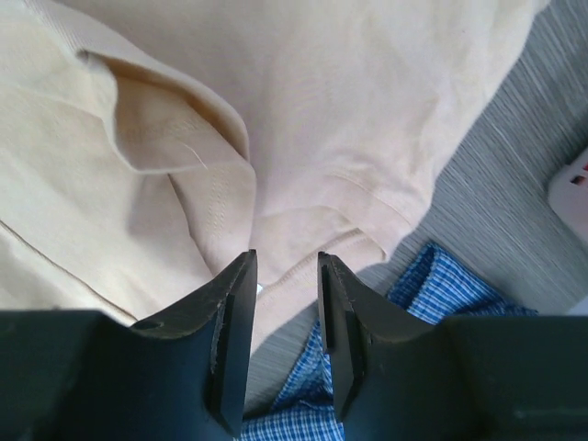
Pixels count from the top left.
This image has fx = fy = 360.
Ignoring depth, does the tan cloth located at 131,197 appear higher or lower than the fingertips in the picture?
Higher

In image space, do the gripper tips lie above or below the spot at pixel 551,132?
Below

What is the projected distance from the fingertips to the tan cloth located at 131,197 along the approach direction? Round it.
2 centimetres

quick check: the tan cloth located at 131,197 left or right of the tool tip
Left

